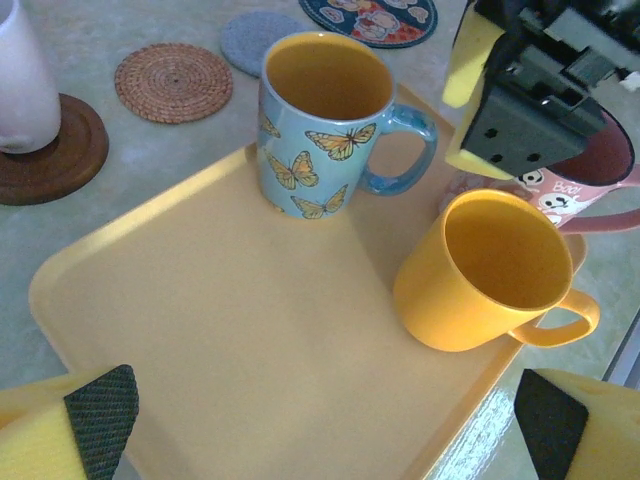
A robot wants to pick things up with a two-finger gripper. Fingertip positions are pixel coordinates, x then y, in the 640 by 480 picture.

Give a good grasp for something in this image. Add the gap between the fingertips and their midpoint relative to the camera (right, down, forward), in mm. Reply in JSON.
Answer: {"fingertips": [[432, 217], [533, 324]], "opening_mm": 90, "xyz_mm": [102, 18, 250]}

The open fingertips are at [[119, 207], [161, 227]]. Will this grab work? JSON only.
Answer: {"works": true}

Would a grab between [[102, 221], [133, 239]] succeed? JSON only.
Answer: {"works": true}

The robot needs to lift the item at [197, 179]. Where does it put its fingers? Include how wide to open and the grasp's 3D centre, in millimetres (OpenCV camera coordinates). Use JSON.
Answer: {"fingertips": [[121, 206], [159, 228]], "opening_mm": 35, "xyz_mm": [-138, -17, 300]}

